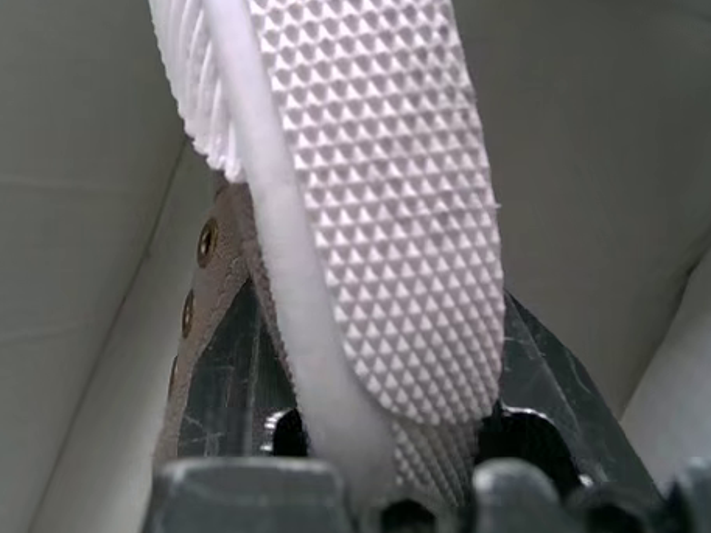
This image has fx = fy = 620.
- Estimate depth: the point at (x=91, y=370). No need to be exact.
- Maybe 24 centimetres.
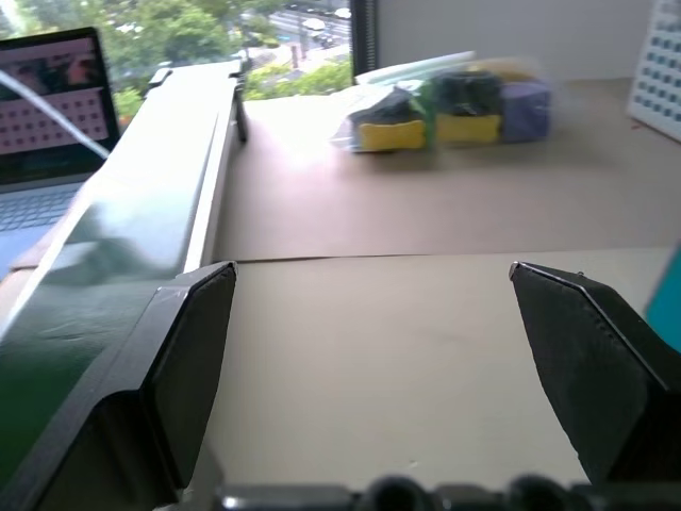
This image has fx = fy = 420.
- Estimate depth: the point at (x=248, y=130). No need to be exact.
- Maybe 53 centimetres.
